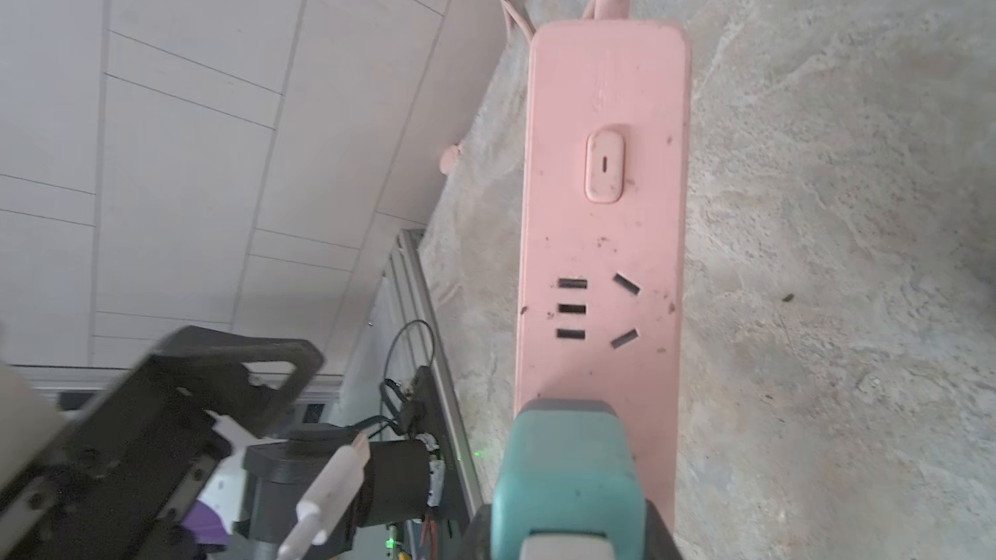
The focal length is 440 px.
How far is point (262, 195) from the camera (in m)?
0.518
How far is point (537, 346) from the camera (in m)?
0.108
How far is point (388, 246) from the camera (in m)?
0.623
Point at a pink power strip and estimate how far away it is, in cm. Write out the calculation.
Location: (610, 72)
Edges: (521, 269), (681, 275)
Size in pixels = √((681 - 521)² + (275 - 269)²) = 160 px
Real size ≈ 3.8 cm
Depth = focal length × real size / size in pixels = 440 × 3.8 / 160 = 10.4 cm
